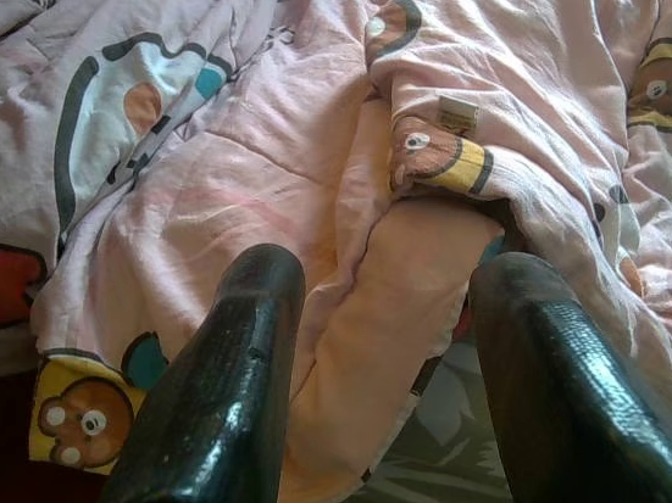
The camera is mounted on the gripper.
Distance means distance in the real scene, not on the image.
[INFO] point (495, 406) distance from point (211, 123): 307 millimetres
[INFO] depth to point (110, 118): 311 millimetres
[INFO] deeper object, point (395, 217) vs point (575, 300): point (395, 217)
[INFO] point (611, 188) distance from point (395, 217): 124 millimetres
